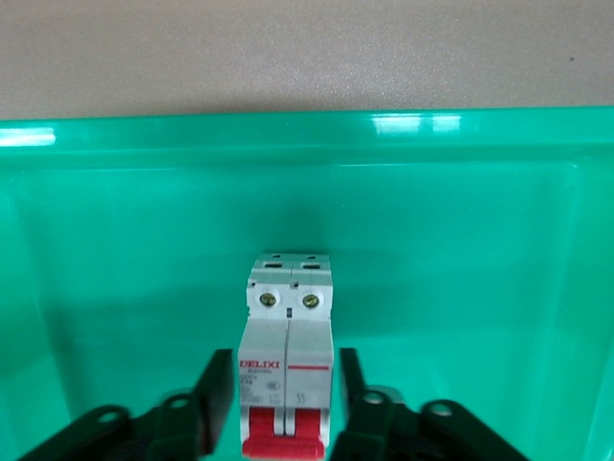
Prompt: Please report the distance between the lens and pixel [20, 187]. (Unit: centimetres) No need to be exact. Just the number.
Response: 18

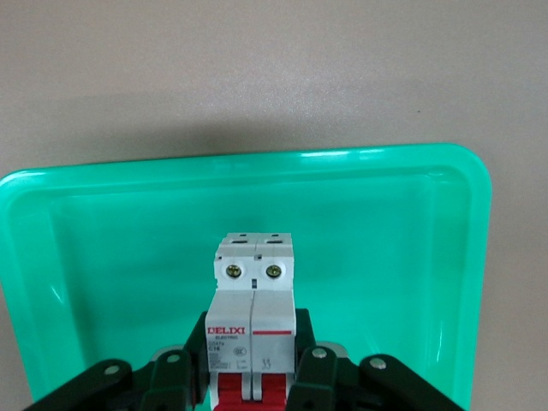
Prompt: Please report the distance between the lens and the circuit breaker near [253, 322]. (Unit: centimetres) No need to be exact. Just the number.
Response: 13

